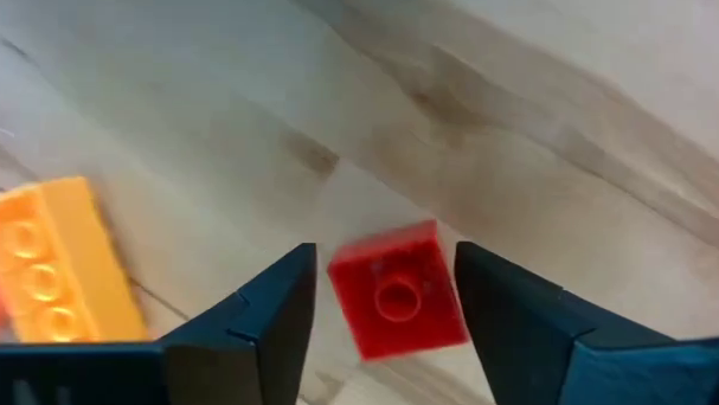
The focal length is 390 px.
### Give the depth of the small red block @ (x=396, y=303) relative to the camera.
about 110mm

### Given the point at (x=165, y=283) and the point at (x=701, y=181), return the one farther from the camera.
the point at (x=165, y=283)

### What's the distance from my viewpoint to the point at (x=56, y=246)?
about 128mm

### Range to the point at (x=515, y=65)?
about 114mm

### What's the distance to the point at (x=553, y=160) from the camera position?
about 117mm

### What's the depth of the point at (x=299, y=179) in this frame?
about 133mm

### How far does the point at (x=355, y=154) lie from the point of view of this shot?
about 128mm

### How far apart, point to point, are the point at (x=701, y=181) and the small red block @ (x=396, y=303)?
about 95mm

